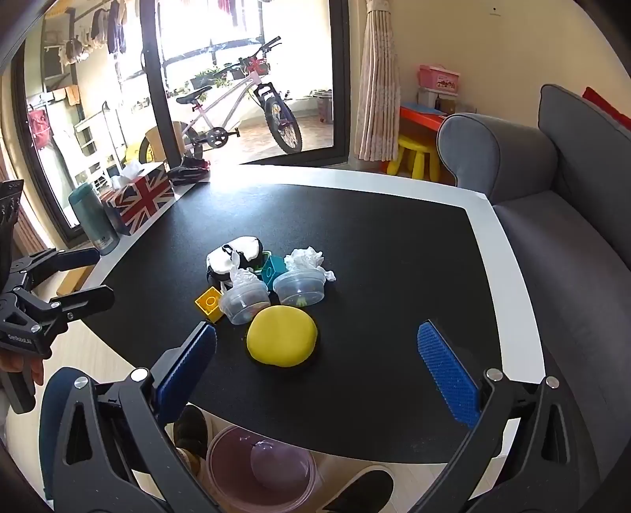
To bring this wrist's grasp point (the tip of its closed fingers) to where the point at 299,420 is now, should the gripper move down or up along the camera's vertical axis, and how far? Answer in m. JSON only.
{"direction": "down", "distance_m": 0.119}

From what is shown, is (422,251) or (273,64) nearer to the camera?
(422,251)

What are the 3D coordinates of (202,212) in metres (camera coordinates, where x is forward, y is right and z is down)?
(0.457, -0.232, -0.089)

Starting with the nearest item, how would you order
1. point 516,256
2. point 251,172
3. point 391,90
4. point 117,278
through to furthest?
point 117,278, point 516,256, point 251,172, point 391,90

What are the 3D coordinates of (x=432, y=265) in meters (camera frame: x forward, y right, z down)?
(0.323, 0.171, 0.014)

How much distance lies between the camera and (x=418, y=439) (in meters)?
0.17

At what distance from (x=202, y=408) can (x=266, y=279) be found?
178mm

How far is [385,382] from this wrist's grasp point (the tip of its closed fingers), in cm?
14.3

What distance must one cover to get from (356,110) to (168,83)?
1.27m

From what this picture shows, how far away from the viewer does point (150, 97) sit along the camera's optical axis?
87.1 centimetres

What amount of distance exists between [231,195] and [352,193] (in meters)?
0.26

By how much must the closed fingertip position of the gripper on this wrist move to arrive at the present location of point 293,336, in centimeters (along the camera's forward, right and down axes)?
(10.1, -2.2, 4.2)

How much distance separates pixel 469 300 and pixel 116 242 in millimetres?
660

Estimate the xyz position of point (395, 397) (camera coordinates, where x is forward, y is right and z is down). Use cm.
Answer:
(20.2, 8.0, 14.0)

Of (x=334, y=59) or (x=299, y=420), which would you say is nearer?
(x=299, y=420)

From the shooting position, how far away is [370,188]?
1.591ft

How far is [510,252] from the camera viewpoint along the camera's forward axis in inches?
13.02

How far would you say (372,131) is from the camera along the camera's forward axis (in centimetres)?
121.1

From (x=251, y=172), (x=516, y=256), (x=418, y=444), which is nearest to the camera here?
(x=418, y=444)

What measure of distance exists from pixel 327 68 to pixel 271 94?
0.43 m

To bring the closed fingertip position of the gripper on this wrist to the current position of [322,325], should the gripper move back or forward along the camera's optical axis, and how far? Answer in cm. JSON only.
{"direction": "forward", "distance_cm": 14.0}

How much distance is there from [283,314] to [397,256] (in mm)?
189

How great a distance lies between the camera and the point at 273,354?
0.713 ft

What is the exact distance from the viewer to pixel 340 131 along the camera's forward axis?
1448 millimetres

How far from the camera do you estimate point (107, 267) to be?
35.5 centimetres

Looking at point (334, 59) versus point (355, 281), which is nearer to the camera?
point (355, 281)

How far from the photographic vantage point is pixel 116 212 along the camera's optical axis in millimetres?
380
